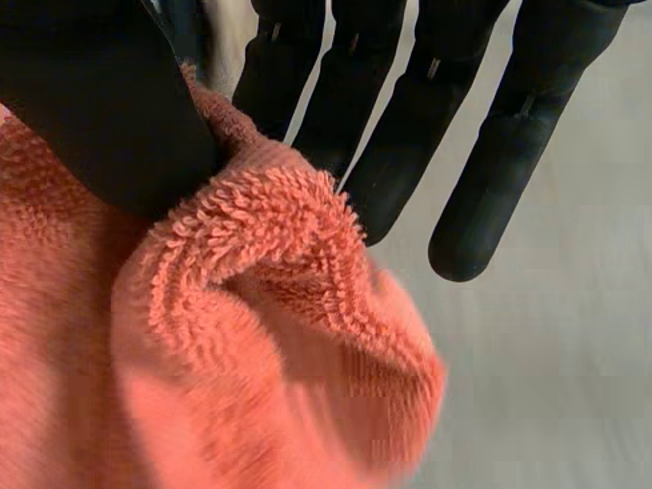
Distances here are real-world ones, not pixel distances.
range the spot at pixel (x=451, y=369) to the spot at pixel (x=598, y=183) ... 30.5 cm
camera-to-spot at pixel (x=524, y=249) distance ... 64.1 cm
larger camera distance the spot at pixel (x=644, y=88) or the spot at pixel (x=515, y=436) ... the spot at pixel (x=644, y=88)
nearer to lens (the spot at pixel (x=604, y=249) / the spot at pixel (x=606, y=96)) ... the spot at pixel (x=604, y=249)
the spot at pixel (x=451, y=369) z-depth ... 58.4 cm
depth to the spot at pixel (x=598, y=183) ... 67.0 cm
